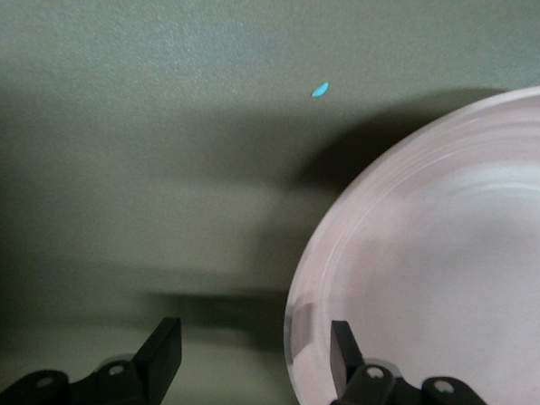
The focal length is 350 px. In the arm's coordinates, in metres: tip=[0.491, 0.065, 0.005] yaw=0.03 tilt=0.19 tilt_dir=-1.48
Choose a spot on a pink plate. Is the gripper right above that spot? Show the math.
Pink plate: at (455, 265)
Going straight down, the gripper lands at: (256, 333)
Error right in the image ~ 0.095 m
Error up in the image ~ 0.035 m
Image right, in the arm's axes = (cos(yaw), sin(yaw)) = (cos(0.03), sin(0.03)) = (1.000, 0.030)
Image up, in the arm's axes = (-sin(yaw), cos(yaw)) = (-0.030, 1.000)
Move = error right * image right + error up * image up = 0.095 * (1.000, 0.030) + 0.035 * (-0.030, 1.000) = (0.094, 0.038) m
Target = tip + move = (0.491, 0.065) + (0.094, 0.038) = (0.585, 0.103) m
Length of the move = sqrt(0.094**2 + 0.038**2) = 0.101 m
Lined up (within 0.02 m)? 0.101 >= 0.02, so no
